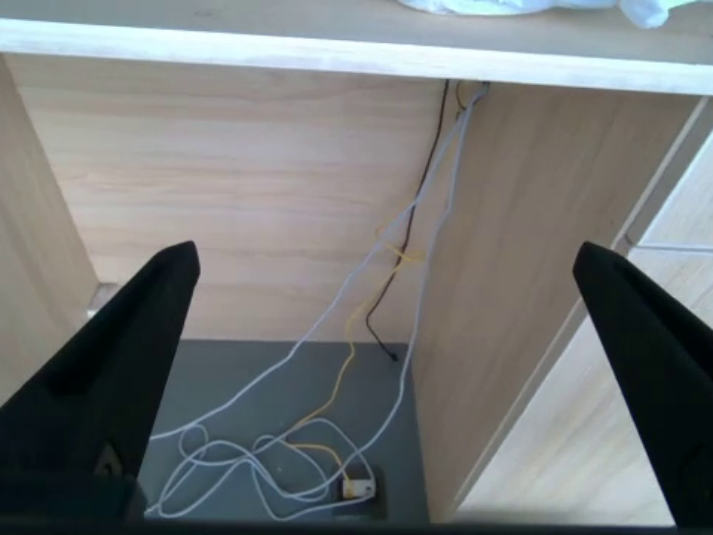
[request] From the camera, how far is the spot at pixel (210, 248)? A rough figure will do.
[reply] 105 cm
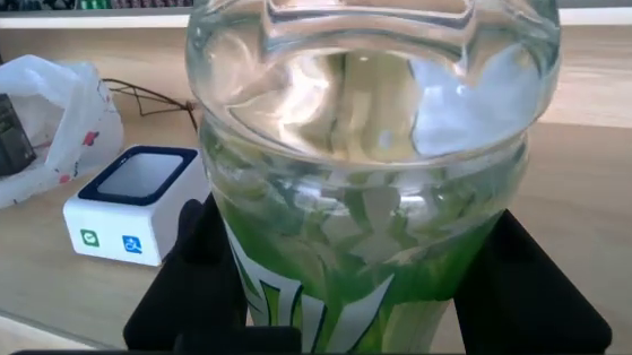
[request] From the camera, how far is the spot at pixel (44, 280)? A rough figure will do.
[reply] 32 cm
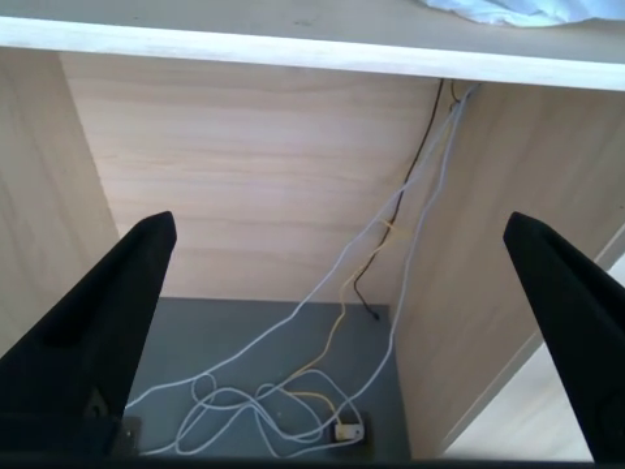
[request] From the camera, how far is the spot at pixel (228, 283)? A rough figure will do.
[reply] 122 cm
